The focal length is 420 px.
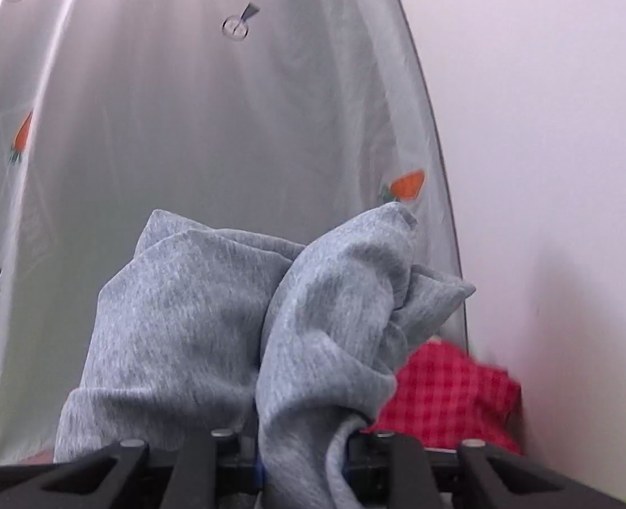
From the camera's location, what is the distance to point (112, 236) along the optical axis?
0.479m

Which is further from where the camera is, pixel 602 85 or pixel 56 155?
pixel 56 155

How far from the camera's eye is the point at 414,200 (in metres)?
0.430

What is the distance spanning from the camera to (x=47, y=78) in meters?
0.384

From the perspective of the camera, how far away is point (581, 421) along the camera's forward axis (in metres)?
0.217

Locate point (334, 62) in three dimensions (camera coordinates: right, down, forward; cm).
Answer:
(2.3, -20.7, 41.6)

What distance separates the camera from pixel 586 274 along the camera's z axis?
0.197m

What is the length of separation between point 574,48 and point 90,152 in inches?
18.71

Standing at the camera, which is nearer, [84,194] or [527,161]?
[527,161]

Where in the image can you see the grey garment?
(241,316)

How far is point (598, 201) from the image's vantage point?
17.3 cm

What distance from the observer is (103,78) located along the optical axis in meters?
0.404

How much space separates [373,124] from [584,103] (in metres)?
0.275

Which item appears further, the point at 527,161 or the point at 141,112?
the point at 141,112

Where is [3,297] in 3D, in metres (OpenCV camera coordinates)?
(-0.438, 0.044, 0.471)

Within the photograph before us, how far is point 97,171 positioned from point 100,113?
7.0 centimetres

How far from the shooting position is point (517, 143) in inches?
9.40

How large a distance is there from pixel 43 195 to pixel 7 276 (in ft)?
0.445
